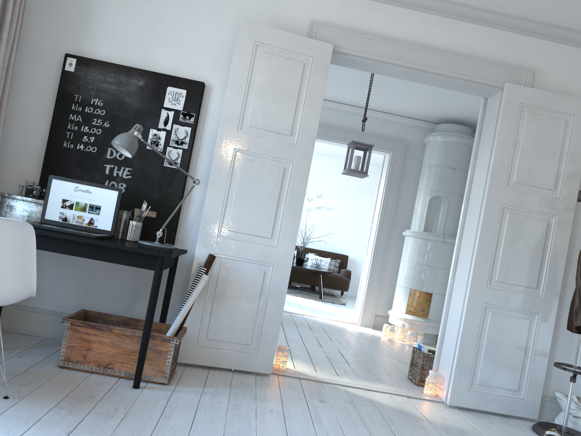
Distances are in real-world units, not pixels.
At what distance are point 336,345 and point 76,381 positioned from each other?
9.39 ft

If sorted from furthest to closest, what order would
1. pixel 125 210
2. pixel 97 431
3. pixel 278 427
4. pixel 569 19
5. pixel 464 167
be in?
pixel 464 167 > pixel 569 19 > pixel 125 210 > pixel 278 427 > pixel 97 431

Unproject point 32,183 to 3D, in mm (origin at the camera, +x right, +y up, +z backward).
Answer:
(-1625, 275, -3171)

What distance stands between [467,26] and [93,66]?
266 centimetres

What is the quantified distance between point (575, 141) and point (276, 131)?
2.16 meters

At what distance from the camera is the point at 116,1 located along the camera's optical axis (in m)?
3.48

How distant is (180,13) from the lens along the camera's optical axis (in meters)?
3.51

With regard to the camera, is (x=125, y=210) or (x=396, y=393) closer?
(x=125, y=210)

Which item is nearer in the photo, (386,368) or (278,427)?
(278,427)

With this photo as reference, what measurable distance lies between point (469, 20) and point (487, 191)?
1.24m

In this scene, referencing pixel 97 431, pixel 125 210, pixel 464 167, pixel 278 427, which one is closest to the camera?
pixel 97 431

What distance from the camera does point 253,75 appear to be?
3.40 meters

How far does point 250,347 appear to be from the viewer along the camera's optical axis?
3.44 m

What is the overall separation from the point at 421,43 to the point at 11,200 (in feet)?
9.66

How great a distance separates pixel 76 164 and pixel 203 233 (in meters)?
0.98

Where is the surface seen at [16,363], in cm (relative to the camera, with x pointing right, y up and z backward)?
(-153, -75, -280)

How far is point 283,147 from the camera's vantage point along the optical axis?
3.45 m

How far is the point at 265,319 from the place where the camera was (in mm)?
3448

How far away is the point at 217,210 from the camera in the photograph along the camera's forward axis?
336 cm

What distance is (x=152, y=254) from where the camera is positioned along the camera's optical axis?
2.72 metres

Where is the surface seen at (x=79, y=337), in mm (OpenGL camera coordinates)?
(-1197, -626, -2857)

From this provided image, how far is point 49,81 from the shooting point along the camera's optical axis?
3439 mm
